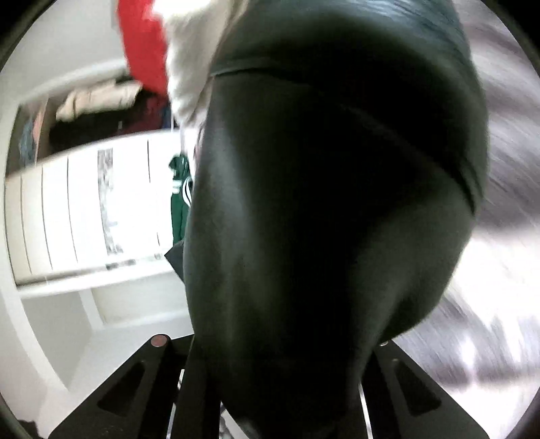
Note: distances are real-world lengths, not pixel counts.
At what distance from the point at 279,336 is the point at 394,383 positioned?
0.152 ft

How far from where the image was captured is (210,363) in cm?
6.3

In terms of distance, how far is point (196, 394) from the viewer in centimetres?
4.7

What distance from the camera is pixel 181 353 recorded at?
72mm

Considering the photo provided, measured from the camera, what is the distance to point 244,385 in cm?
5.8

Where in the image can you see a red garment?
(145, 44)

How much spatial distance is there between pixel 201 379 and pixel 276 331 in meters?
0.032

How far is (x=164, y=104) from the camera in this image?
136.5 centimetres

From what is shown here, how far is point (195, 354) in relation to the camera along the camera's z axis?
6.5 centimetres

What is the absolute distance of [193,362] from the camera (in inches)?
2.42

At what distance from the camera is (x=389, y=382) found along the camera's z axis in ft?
0.159

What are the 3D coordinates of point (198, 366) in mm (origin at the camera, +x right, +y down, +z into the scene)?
(-25, 49, 60)

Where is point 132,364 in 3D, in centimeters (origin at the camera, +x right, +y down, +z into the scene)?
(-5.3, 5.3, 5.5)

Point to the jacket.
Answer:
[321, 203]
